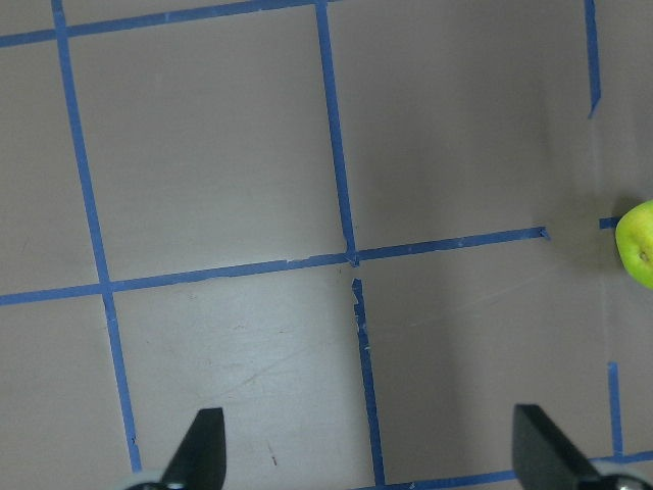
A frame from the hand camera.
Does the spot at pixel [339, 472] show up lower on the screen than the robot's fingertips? yes
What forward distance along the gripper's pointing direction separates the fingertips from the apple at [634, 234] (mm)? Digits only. 261
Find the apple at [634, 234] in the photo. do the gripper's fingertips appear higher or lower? lower
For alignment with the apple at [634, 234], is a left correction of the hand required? no
